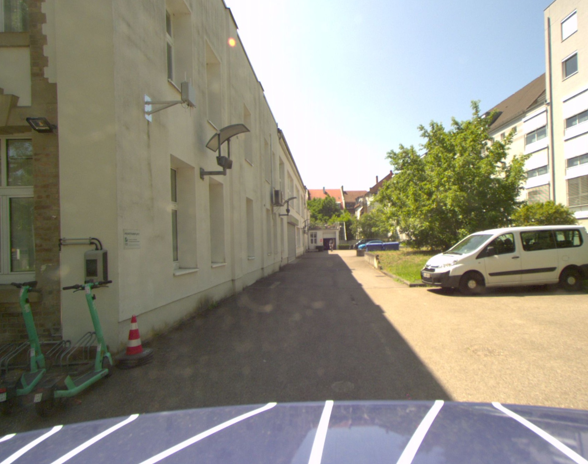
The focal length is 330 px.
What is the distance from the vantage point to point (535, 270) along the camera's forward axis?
8.35m

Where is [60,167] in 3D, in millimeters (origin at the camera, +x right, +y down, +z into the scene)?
(-3123, -871, 4821)

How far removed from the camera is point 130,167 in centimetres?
526

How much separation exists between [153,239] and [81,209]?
1.21 m

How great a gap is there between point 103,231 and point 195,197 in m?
2.99

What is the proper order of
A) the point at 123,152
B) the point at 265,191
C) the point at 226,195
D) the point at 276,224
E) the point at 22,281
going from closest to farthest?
the point at 123,152
the point at 22,281
the point at 226,195
the point at 265,191
the point at 276,224

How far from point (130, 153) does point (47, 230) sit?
1542 millimetres

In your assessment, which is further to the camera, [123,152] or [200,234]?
[200,234]

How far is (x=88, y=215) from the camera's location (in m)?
4.78

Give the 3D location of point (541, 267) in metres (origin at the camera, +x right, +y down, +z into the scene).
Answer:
(6.95, 0.99, 8.36)

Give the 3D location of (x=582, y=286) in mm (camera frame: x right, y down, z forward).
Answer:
(8290, 1559, 8415)

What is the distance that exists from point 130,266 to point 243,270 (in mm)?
6174

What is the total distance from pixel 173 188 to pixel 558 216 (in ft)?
76.3

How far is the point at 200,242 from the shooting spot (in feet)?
25.6

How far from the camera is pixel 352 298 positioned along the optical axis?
9226 mm

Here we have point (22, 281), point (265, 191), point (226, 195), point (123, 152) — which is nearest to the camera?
point (123, 152)

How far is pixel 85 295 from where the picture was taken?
4231mm

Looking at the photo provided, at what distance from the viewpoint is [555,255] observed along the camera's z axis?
8.39m

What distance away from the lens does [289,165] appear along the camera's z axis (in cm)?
2734

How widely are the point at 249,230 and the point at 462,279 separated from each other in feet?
26.3

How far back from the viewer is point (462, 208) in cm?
1532

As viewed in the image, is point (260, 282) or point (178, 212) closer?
point (178, 212)

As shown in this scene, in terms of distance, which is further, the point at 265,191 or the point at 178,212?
the point at 265,191
